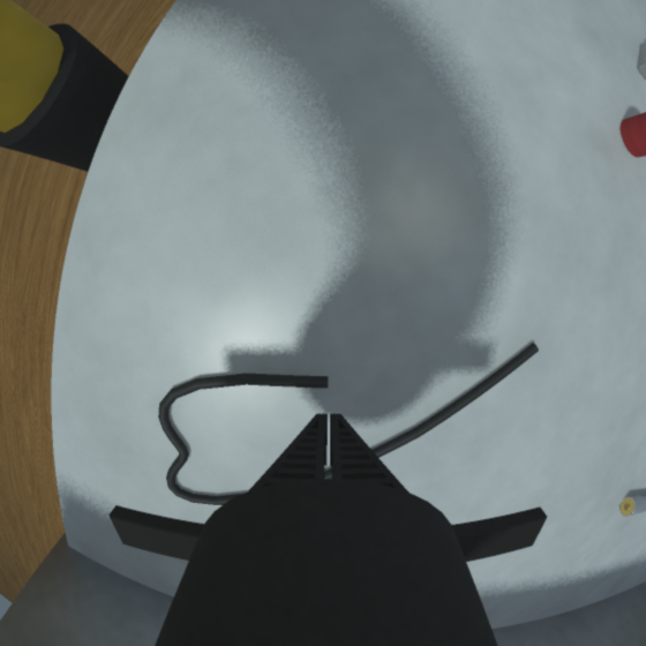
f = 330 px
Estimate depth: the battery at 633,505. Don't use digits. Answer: nineteen centimetres
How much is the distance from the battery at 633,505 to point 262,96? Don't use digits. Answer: forty-five centimetres
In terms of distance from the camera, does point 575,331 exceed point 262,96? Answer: yes
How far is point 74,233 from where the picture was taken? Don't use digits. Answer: fourteen centimetres
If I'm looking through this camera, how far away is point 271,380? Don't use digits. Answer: sixteen centimetres
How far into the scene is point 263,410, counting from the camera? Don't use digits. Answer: seventeen centimetres
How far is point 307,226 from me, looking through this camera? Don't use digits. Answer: fifteen centimetres
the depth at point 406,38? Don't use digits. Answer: thirteen centimetres
